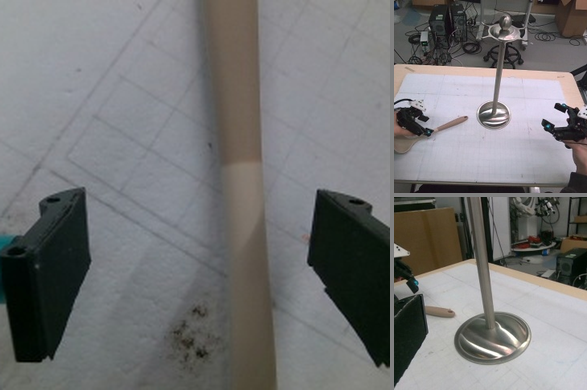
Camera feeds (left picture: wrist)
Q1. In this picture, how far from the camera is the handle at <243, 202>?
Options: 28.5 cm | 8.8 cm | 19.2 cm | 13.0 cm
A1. 13.0 cm

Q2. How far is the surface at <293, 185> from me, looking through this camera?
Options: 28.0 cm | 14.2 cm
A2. 14.2 cm

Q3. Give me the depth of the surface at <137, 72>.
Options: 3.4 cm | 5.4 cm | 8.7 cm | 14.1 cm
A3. 14.1 cm

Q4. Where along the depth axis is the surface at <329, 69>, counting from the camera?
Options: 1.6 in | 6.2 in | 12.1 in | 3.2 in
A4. 6.2 in

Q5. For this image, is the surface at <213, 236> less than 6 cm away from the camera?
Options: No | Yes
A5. No

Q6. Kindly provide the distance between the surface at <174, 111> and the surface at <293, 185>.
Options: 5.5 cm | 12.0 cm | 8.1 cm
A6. 5.5 cm

